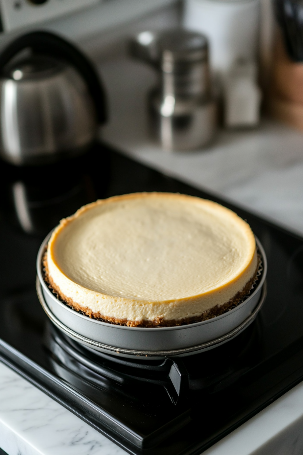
How long is the stainless steel canister in actual size?
197 millimetres
Next: overall length of the graham cracker crust.
200 millimetres
Given the outer pan at pixel (147,334) and the canister lid, return the one farther from the camera.
the canister lid
Estimate the actual length of the canister lid.
81 millimetres
The stainless steel canister or the cheesecake, which one's closer?
the cheesecake
What is the length of the cheesecake at its widest or tallest, whichever is longer?
233 millimetres
